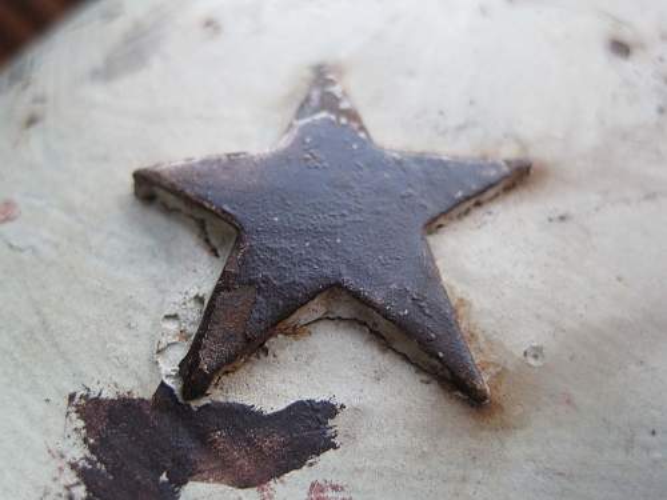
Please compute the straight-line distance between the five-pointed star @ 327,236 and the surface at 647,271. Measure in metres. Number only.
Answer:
0.043
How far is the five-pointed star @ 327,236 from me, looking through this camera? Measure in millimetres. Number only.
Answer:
133
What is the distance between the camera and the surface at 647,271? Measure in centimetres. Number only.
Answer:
14.0
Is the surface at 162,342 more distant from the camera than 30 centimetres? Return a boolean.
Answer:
false
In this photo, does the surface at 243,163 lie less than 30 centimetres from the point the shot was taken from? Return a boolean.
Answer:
true
